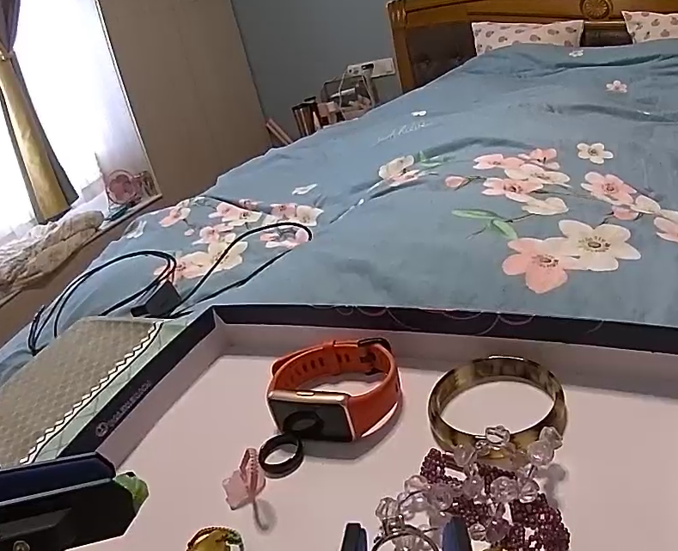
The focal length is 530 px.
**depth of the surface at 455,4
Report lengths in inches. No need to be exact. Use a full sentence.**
The estimated depth of the surface at 455,4 from the camera is 80 in.

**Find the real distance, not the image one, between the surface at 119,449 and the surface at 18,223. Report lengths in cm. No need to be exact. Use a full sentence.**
The segment joining the surface at 119,449 and the surface at 18,223 has a length of 245 cm.

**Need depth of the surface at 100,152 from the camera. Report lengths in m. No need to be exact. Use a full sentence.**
The surface at 100,152 lies at roughly 2.55 m from the camera.

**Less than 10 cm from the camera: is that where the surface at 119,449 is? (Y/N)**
N

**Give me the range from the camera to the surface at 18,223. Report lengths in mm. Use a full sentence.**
In camera coordinates, the surface at 18,223 has a depth of 2225 mm.

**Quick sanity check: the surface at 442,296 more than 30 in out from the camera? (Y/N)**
N

